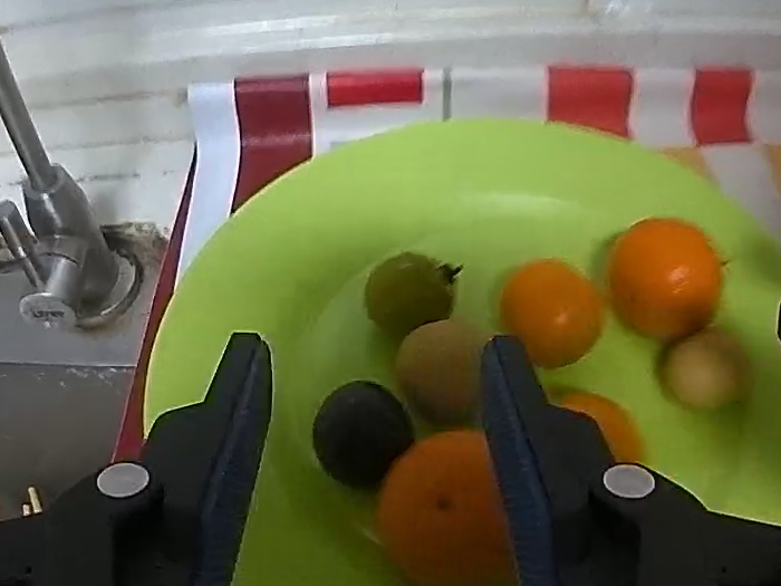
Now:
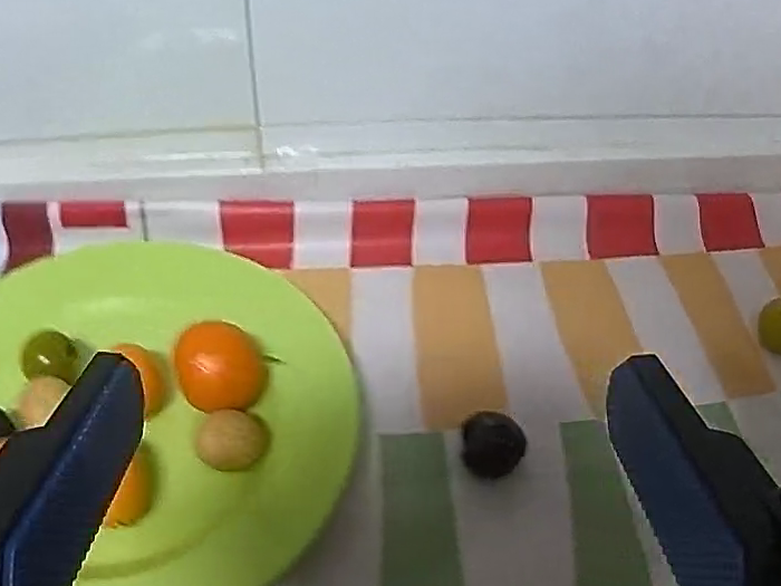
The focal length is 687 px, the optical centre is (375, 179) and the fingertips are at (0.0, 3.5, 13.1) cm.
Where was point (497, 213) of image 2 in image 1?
out of view
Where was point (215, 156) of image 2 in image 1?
[531, 11]
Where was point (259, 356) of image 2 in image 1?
[716, 260]
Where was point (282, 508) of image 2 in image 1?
out of view
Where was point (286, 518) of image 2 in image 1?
out of view
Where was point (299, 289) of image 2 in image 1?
[698, 173]
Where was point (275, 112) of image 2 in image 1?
out of view
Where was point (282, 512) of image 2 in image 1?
out of view
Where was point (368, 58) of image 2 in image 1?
out of view
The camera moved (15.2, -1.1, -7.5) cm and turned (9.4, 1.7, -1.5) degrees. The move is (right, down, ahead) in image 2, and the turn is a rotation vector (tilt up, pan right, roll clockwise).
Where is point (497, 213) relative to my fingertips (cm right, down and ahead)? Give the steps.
Match in image 1: out of view, so can't triangulate
Depth by eye ≈ 38.2 cm
Right of the camera = (x - centre x) · depth / focal length = (497 - 375) · 38.2 / 687 = 6.8 cm
Down from the camera = (y - centre y) · depth / focal length = (213 - 179) · 38.2 / 687 = 1.9 cm
From the fingertips = (right, down, depth) - fingertips = (6.8, 1.9, 38.2) - (0.0, 3.5, 13.1) = (6.8, -1.6, 25.1) cm
Is that point where the fingertips would close? no
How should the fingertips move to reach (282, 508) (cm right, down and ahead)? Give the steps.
Match in image 1: out of view, so can't triangulate
Depth by eye ≈ 23.0 cm
Right of the camera ≈ -3.4 cm
Down from the camera ≈ 12.1 cm
From the fingertips = (right, down, depth) - fingertips = (-3.4, 12.1, 23.0) - (0.0, 3.5, 13.1) = (-3.4, 8.6, 9.9) cm
Is that point where the fingertips would close? no
